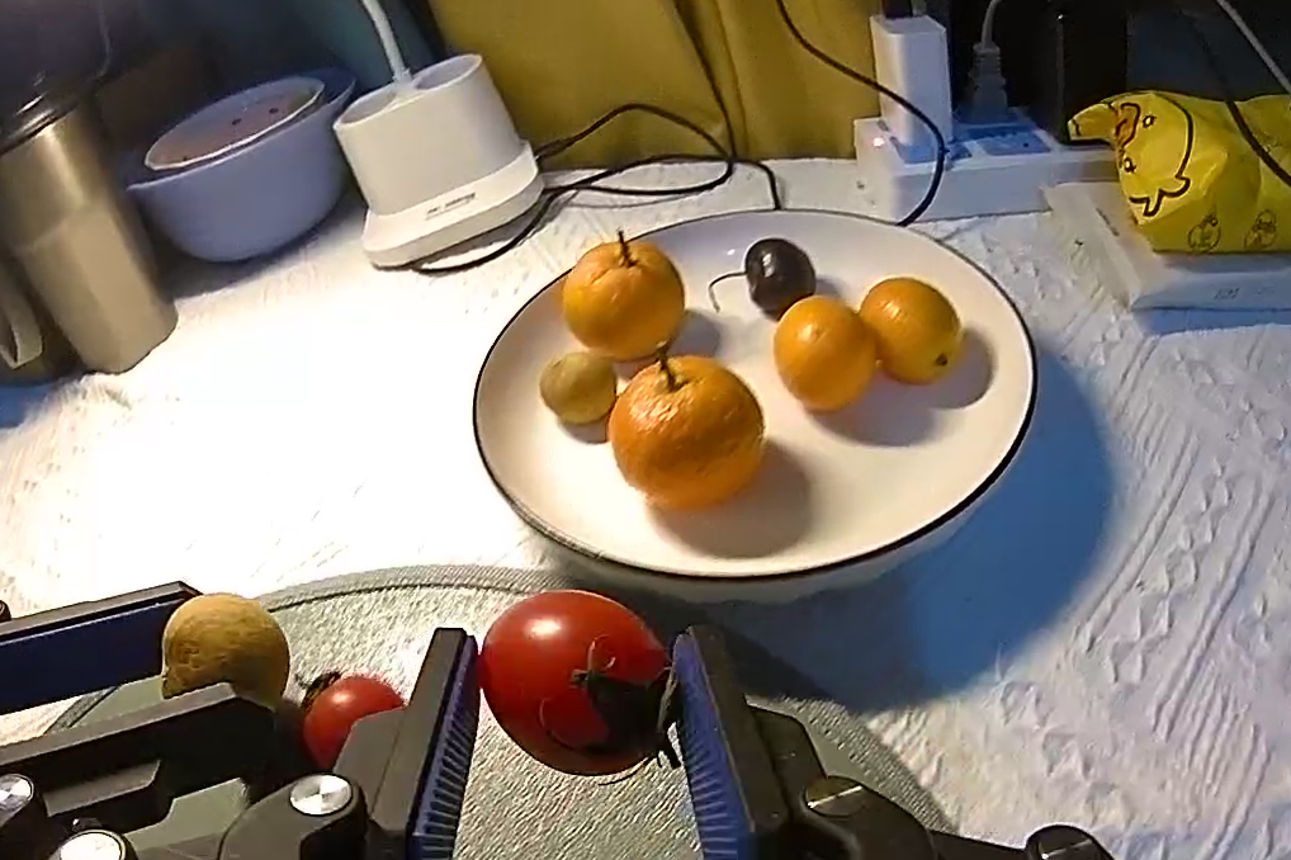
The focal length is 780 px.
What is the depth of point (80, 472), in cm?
32.9
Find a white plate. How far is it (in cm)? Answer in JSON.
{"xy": [855, 487], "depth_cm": 21.6}
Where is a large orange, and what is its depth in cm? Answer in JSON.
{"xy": [686, 430], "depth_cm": 20.5}
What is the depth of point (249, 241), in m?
0.425
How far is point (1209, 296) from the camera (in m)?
0.222
